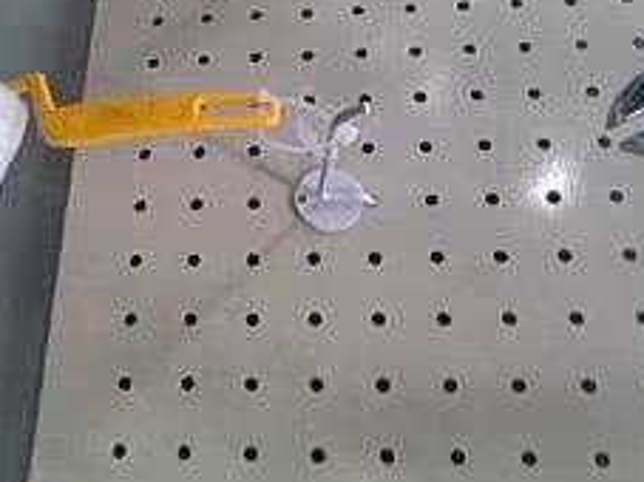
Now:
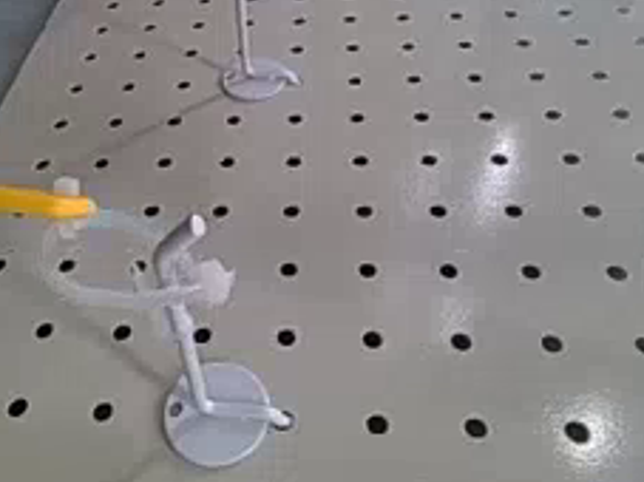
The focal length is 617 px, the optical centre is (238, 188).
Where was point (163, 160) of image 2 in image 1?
[255, 13]
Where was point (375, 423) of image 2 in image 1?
[430, 199]
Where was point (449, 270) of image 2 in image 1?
[477, 95]
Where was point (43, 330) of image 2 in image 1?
[198, 152]
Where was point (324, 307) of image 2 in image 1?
[392, 125]
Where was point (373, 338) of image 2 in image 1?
[426, 146]
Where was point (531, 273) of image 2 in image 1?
[534, 94]
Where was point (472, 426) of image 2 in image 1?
[490, 198]
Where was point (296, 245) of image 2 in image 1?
[368, 79]
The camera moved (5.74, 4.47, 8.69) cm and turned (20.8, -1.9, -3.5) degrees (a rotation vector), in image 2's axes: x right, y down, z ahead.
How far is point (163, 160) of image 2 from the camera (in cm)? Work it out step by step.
In image 1: (255, 13)
Lens distortion: small
Without the rotation = (255, 13) rotated by (-20.8, 1.9, 3.5) degrees = (278, 243)
Disparity in x = 278 − 163 = 115 px
Pixels from centre = 278 − 238 = 40 px
Depth = (focal length × move right − pixels from centre × move ahead) ÷ disparity = (617 × 5.74 − 40 × 8.69) ÷ 115 = (3541.58 − 347.6) ÷ 115 = 3193.98 ÷ 115 = 27.8 cm
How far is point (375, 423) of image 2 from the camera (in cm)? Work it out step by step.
In image 1: (430, 199)
Lens distortion: small
Without the rotation = (430, 199) rotated by (-20.8, 1.9, 3.5) degrees = (461, 451)
Disparity in x = 461 − 375 = 86 px
Pixels from centre = 461 − 238 = 223 px
Depth = (focal length × move right − pixels from centre × move ahead) ÷ disparity = (617 × 5.74 − 223 × 8.69) ÷ 86 = (3541.58 − 1937.87) ÷ 86 = 1603.71 ÷ 86 = 18.6 cm
